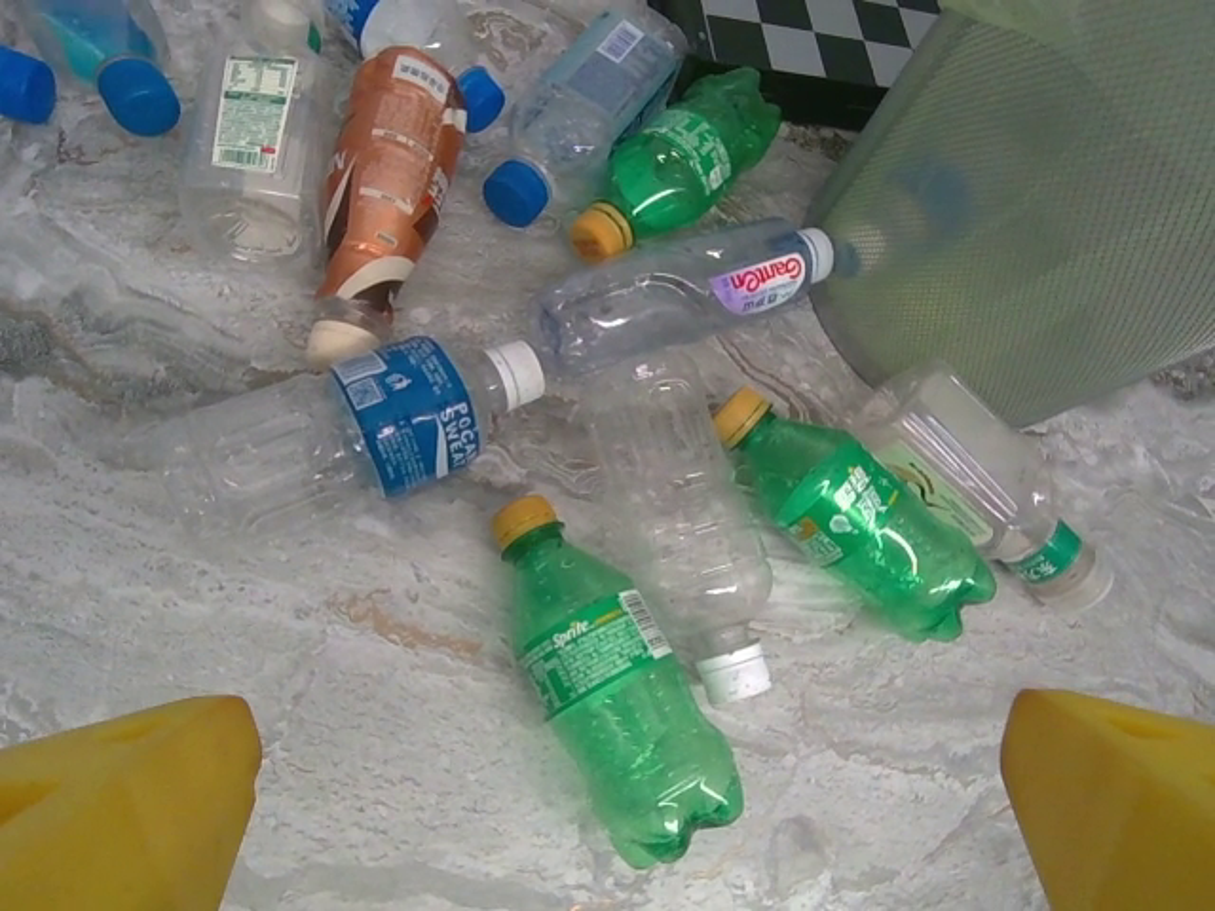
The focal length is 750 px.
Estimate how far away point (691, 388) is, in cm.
38.4
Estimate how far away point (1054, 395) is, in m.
0.406
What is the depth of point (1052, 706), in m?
0.083
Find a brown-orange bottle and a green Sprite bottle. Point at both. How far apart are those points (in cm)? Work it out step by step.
Brown-orange bottle: pixel (390, 181), depth ≈ 35.1 cm
Green Sprite bottle: pixel (617, 693), depth ≈ 29.4 cm
Gap across the image ≈ 24.9 cm
Depth gap = 35.1 − 29.4 = 5.7 cm
Distance = √(gap across the image² + depth gap²) = √(24.9² + 5.7²) = 25.5 cm
